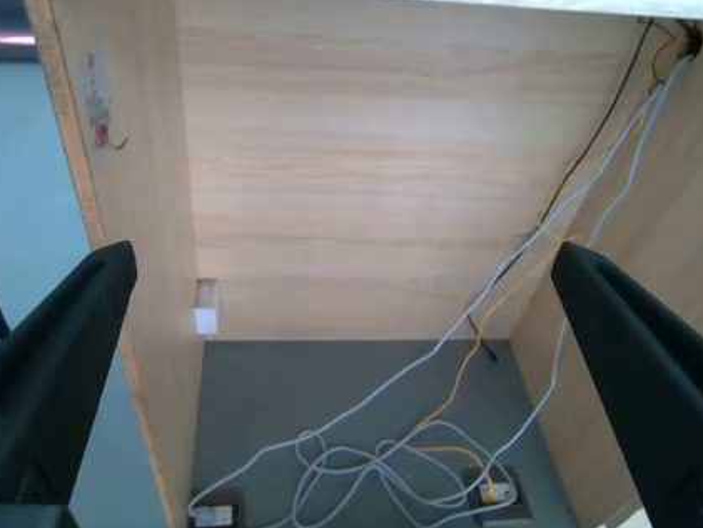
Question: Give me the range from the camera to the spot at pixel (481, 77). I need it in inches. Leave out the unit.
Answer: 36

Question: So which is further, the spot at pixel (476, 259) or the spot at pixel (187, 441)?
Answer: spot at pixel (476, 259)

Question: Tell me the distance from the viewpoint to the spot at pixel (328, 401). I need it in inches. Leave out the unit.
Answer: 47

